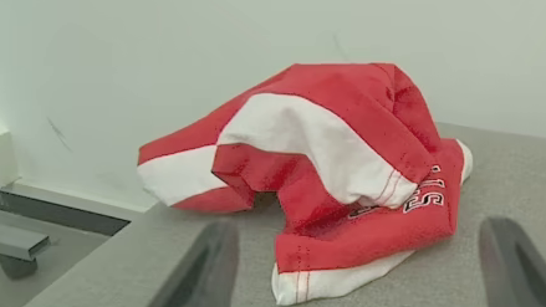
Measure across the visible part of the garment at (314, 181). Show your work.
True size ≈ 13.5 cm
Endpoints: (261, 83), (369, 282)
Size in pixels = √((369 - 261)² + (282 - 83)²) = 226 px
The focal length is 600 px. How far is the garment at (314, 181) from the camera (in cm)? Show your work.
Depth = focal length × true size / size in pixels = 600 × 13.5 / 226 = 35.8 cm
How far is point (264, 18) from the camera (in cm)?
73.5
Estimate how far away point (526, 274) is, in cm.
9.5
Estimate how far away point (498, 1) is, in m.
0.645
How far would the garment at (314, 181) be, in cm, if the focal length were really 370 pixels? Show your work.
Depth = focal length × true size / size in pixels = 370 × 13.5 / 226 = 22.1 cm
